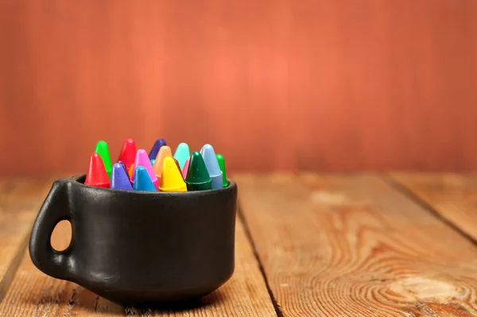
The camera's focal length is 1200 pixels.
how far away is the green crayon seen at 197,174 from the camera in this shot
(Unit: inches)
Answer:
23.3 in
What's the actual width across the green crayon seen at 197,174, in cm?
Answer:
1.1 cm
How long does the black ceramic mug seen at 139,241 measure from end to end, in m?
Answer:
0.100 m
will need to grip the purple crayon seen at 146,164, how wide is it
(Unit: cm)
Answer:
1.0 cm
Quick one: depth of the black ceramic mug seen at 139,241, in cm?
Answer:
58.3 cm
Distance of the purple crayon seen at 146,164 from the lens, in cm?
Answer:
60.2 cm
